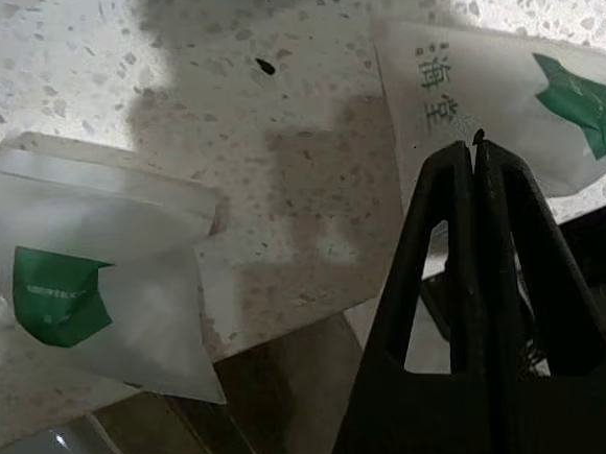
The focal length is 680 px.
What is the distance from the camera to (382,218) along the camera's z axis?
0.22 meters

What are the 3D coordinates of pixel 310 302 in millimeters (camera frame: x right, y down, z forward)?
(3, 25, 237)

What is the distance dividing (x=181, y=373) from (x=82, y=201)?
62 mm

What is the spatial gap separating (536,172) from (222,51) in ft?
0.32

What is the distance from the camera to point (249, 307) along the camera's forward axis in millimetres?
239

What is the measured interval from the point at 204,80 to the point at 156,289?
6.4 cm

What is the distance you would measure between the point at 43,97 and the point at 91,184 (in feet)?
0.11

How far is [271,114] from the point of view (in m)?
0.21

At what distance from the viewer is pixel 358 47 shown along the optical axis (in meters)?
0.20

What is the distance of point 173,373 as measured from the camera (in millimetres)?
220

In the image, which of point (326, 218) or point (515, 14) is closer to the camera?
point (515, 14)

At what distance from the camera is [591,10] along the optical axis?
18.8cm

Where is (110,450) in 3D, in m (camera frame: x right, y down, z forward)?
(-0.158, 0.187, 0.614)

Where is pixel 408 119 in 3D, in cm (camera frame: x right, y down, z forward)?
(2.8, -2.8, 17.5)

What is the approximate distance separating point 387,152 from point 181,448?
481mm

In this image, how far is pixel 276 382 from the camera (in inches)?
48.14

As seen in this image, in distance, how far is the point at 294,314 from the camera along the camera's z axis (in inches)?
9.43

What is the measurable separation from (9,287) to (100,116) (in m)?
0.05

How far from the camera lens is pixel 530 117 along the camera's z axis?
6.37 inches

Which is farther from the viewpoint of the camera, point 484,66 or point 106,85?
point 106,85
